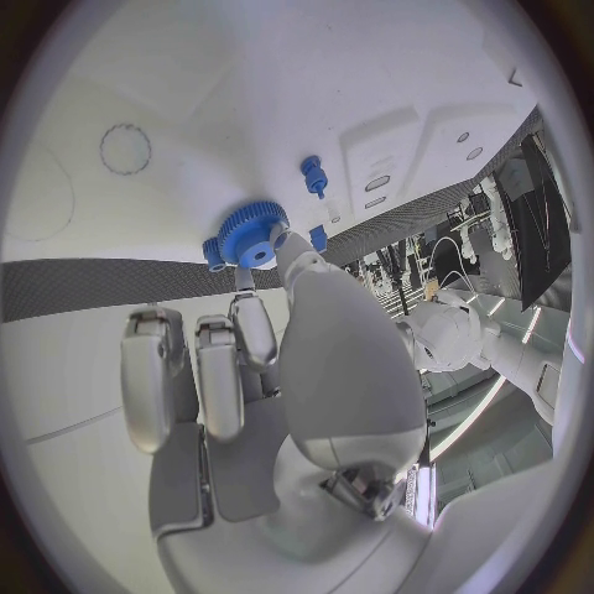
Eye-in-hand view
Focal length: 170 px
> how far away is the small blue peg at (314,177) from the camera in this shot
Measure in cm. Digits only.
9.1
> What's the depth to the surface at (323,229) in cm? Digits only.
19.8
> Depth-wise, how much farther is the surface at (338,178) than the surface at (276,160) in cm? Digits only.
3.2
> How far does the surface at (323,133) lie from the point of view of this shot in cm? Digits only.
7.2
